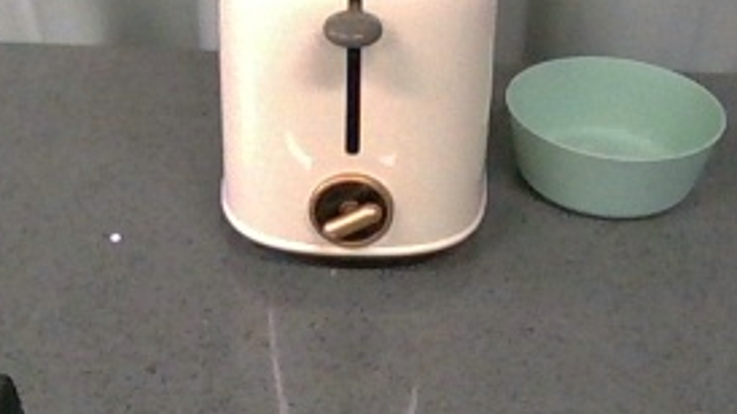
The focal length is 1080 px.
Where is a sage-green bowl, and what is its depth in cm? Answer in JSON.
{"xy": [614, 111], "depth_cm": 65.2}
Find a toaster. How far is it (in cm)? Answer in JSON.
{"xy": [353, 20], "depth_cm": 44.2}
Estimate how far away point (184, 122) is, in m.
0.674
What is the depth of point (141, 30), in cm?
78.2
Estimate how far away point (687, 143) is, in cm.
60.5
